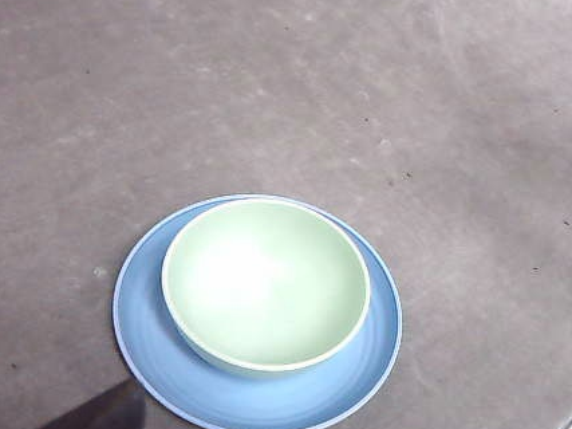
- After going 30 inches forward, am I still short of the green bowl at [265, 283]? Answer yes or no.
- No
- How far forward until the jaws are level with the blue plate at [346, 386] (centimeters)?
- 25.5 centimeters in the pointing direction.
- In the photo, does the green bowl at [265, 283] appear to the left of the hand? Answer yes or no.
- Yes
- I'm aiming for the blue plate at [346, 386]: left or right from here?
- Going by the photo, left.
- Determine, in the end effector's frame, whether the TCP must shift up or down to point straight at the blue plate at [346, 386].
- The gripper should go down.
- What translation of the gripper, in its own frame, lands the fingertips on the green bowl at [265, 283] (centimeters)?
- You'd move 7.8 centimeters left, 11.4 centimeters down and 31.0 centimeters forward.
